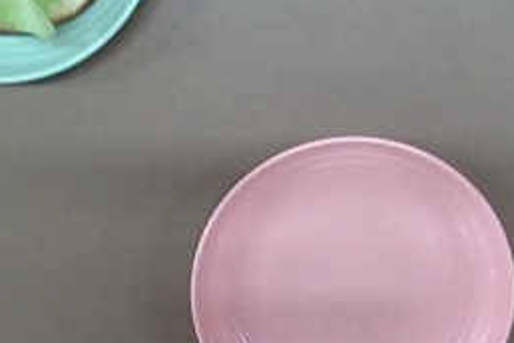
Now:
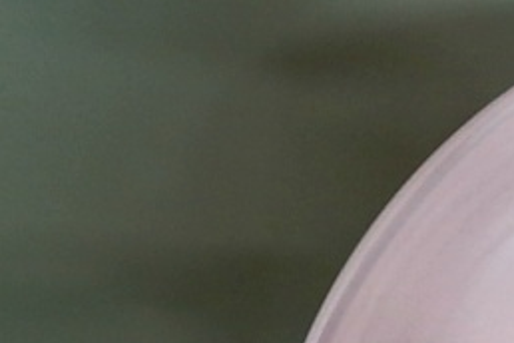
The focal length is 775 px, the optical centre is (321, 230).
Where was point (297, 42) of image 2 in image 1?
[452, 141]
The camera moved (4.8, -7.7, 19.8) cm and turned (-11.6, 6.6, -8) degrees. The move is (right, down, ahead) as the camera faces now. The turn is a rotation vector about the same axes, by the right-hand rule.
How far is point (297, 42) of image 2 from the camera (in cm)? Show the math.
In image 1: (452, 141)
Lens distortion: small
Corrected for the turn = (452, 141) rotated by (11.6, -6.6, 8) degrees = (388, -7)
Disparity in x = 388 - 297 = 91 px
Pixels from centre = 388 - 321 = 67 px
Depth = (focal length * move right - pixels from centre * move ahead) / disparity = (775 * 4.8 - 67 * 19.8) / 91 = (3720 - 1326.6) / 91 = 2393.4 / 91 = 26.3 cm
